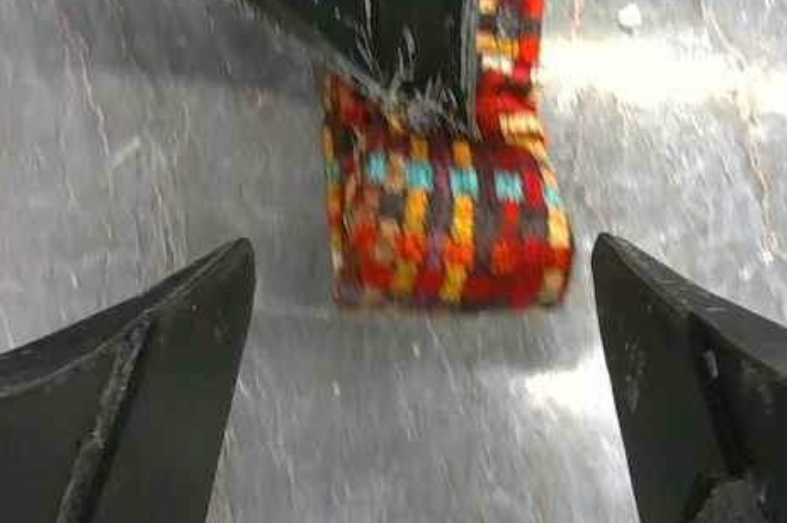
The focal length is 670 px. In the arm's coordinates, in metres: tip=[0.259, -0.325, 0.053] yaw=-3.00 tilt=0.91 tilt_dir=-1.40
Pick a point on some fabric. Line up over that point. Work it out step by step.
Fabric: at (446, 221)
Where the gripper would land: (425, 253)
Gap right in the picture: about 0.005 m
Gap up in the picture: about 0.007 m
Picture right, in the arm's axes = (cos(yaw), sin(yaw)) = (cos(-3.00), sin(-3.00)) = (-0.990, -0.141)
Picture up, in the arm's axes = (-sin(yaw), cos(yaw)) = (0.141, -0.990)
Move = gap right * picture right + gap up * picture up = 0.005 * (-0.990, -0.141) + 0.007 * (0.141, -0.990) = (-0.004, -0.008) m
New position = tip + move = (0.259, -0.325) + (-0.004, -0.008) = (0.255, -0.333) m
Distance to move = sqrt((-0.004)^2 + (-0.008)^2) = 0.009 m
Lined up before the move (within 0.02 m)? 0.009 < 0.02, so yes
